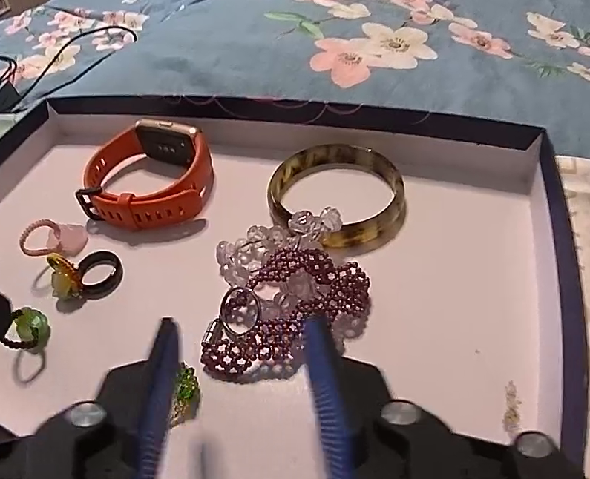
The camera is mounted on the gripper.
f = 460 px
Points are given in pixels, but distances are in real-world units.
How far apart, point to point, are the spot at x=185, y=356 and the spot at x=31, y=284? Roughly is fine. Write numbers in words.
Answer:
nine centimetres
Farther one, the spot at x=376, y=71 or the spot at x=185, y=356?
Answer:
the spot at x=376, y=71
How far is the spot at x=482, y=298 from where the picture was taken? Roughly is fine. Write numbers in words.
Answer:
seventeen centimetres
